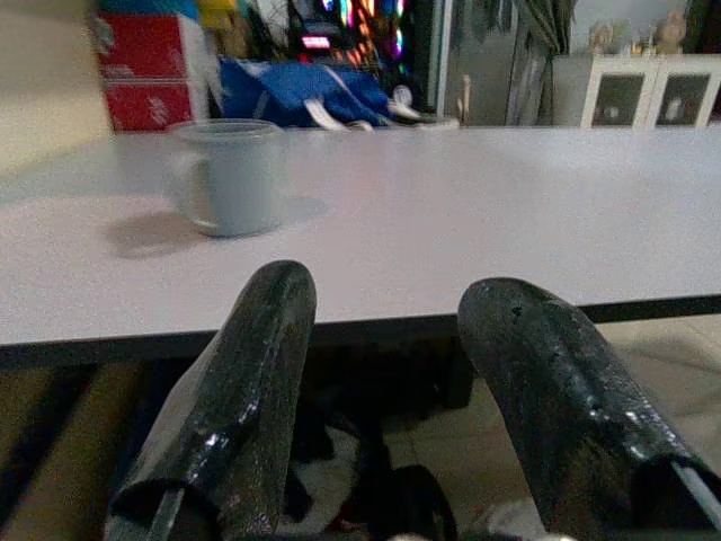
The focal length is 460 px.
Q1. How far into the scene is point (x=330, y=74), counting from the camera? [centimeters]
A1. Roughly 98.4 centimeters.

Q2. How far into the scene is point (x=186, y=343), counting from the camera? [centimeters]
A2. Roughly 23.8 centimeters.

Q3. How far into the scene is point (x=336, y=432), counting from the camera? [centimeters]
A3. Roughly 84.3 centimeters.

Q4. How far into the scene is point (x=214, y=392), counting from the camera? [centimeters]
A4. Roughly 6.0 centimeters.

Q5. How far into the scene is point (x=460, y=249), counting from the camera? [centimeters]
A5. Roughly 34.5 centimeters.

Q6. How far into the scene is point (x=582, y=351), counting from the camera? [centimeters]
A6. Roughly 6.6 centimeters.

